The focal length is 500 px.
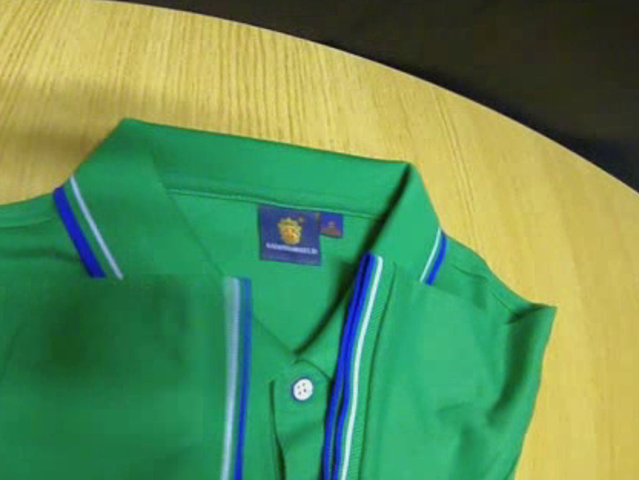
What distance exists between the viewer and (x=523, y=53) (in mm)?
288

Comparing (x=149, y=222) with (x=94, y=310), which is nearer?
(x=94, y=310)

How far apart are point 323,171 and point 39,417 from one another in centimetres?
16.3

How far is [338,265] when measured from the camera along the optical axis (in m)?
0.206

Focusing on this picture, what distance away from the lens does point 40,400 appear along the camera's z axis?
0.126 meters

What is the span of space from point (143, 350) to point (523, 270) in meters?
0.224

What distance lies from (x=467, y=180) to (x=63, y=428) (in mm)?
258

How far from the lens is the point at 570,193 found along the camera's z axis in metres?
0.364

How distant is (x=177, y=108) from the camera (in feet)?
0.690

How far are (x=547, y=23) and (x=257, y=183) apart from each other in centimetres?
22.3

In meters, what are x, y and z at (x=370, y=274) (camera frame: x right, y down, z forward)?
(0.021, 0.015, 0.194)

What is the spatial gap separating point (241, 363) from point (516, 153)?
28.0 cm

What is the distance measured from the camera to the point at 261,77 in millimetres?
246

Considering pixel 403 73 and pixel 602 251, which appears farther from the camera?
pixel 602 251

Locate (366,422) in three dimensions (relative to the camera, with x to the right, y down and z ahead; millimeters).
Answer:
(20, 76, 173)

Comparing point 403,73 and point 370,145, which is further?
point 403,73

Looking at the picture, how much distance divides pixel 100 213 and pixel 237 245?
5.4 centimetres

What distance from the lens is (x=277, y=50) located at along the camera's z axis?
264 millimetres

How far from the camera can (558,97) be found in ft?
1.091

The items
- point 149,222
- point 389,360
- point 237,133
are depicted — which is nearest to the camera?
point 149,222

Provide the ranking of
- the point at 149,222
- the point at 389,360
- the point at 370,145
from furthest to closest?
the point at 370,145
the point at 389,360
the point at 149,222

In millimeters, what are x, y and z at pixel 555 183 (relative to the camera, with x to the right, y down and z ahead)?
(185, -57, 354)

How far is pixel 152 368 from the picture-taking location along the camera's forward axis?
0.482 ft
